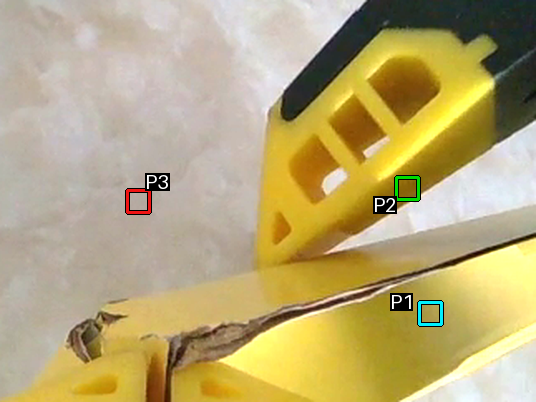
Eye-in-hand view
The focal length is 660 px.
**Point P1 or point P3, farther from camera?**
Between point P1 and point P3, the one lying at greater depth is point P3.

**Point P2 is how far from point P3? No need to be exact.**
As the crow flies, point P3 to point P2 is 167 millimetres.

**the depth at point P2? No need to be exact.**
Point P2 appears at a camera distance of 140 millimetres.

